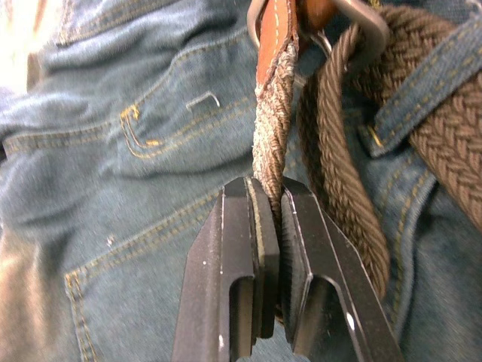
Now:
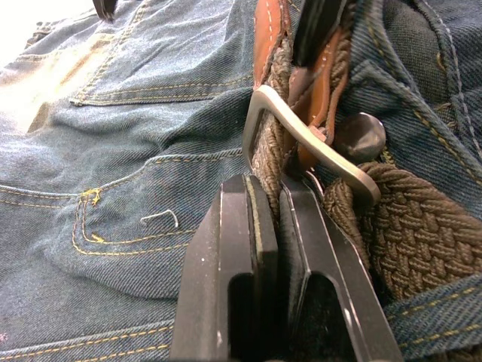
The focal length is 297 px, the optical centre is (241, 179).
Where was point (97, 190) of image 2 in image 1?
[133, 107]
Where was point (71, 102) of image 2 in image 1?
[58, 45]
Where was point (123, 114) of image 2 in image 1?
[124, 32]
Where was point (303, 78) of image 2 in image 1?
out of view
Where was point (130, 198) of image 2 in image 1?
[168, 99]
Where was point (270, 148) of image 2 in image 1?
moved
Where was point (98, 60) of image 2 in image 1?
out of view
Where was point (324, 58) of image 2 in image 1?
out of view
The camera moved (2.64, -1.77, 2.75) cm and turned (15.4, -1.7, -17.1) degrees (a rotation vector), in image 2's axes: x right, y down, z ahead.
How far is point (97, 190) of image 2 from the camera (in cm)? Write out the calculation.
Match in image 1: (133, 107)
Lens distortion: small
Corrected for the turn = (133, 107) rotated by (-15.4, 1.7, 17.1) degrees = (160, 162)
Shift in x = 160 - 97 = 63 px
Pixels from centre = 160 - 241 = -81 px
Depth = (focal length * move right - pixels from centre * move ahead) / shift = (297 * 2.64 - (-81) * 2.75) / 63 = (784.08 - (-222.75)) / 63 = 1006.83 / 63 = 16.0 cm
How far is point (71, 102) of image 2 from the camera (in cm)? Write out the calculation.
Match in image 1: (58, 45)
Lens distortion: small
Corrected for the turn = (58, 45) rotated by (-15.4, 1.7, 17.1) degrees = (117, 93)
Shift in x = 117 - 71 = 46 px
Pixels from centre = 117 - 241 = -124 px
Depth = (focal length * move right - pixels from centre * move ahead) / shift = (297 * 2.64 - (-124) * 2.75) / 46 = (784.08 - (-341)) / 46 = 1125.08 / 46 = 24.5 cm
